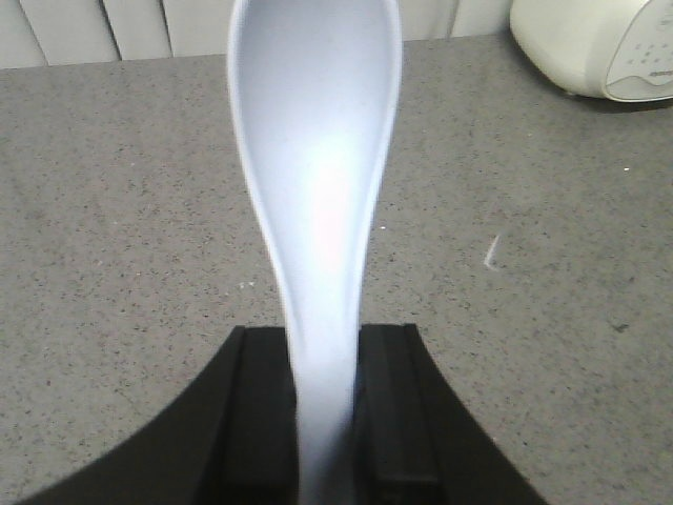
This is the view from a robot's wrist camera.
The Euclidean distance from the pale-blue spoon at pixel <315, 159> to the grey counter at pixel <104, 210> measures 0.425 metres.
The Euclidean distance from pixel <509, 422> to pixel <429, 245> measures 0.161 metres.
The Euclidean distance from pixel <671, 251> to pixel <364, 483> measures 0.497 metres.
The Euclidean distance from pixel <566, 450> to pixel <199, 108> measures 0.474 metres.
